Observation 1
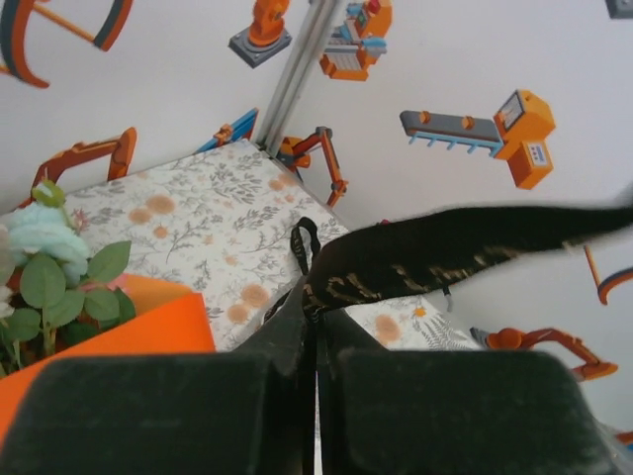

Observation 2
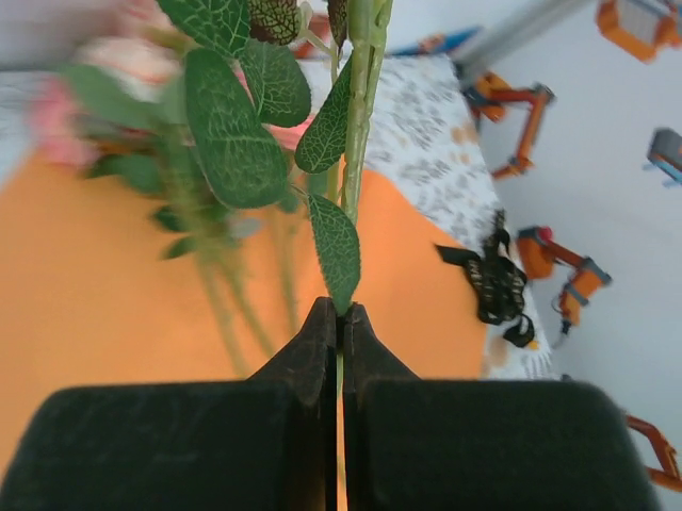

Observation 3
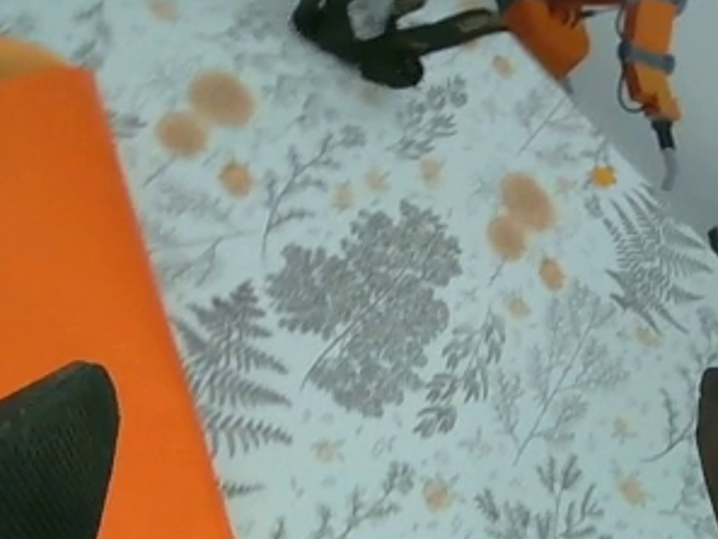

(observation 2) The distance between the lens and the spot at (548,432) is 31 mm.
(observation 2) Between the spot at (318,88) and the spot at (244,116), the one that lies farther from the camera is the spot at (318,88).
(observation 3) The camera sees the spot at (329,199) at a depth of 562 mm.
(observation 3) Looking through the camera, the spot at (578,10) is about 761 mm away.
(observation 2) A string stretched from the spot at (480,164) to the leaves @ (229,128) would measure 614 mm.
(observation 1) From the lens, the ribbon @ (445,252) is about 68 mm away.
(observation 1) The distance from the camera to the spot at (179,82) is 562 mm.
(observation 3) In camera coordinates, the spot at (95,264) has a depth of 425 mm.
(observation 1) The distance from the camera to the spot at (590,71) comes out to 502 mm.
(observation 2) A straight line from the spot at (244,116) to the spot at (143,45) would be 258 mm long.
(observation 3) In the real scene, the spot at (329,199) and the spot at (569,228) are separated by 187 mm, point to point.
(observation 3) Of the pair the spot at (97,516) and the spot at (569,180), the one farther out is the spot at (569,180).
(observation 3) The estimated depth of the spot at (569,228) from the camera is 653 mm.
